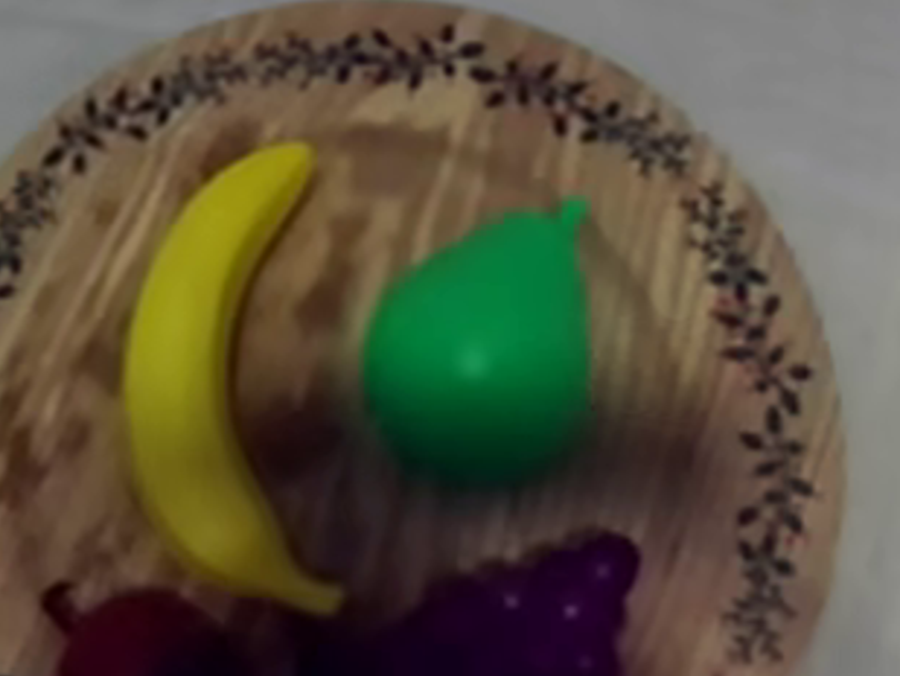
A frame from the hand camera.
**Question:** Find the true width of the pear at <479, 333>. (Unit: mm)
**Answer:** about 63mm

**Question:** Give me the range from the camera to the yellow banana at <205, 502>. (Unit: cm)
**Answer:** about 32.3cm

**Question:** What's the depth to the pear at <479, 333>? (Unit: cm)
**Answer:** about 30.3cm

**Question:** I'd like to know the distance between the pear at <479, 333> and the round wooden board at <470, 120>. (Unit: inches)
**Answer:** about 3.7in

